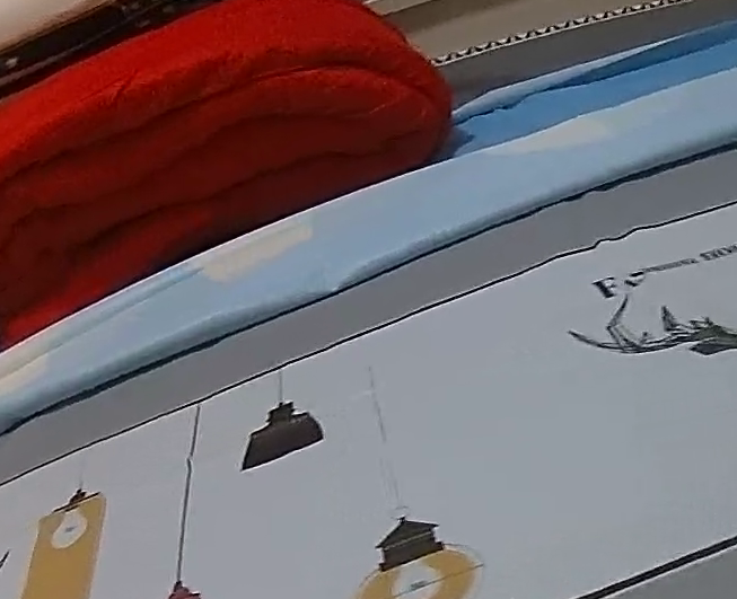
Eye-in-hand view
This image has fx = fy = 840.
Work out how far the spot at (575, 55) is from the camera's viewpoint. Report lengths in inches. 44.3 in
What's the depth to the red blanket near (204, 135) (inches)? 33.3 in
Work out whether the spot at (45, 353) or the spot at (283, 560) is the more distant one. The spot at (45, 353)
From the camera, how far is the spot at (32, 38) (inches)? 35.3 in
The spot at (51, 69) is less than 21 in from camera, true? No
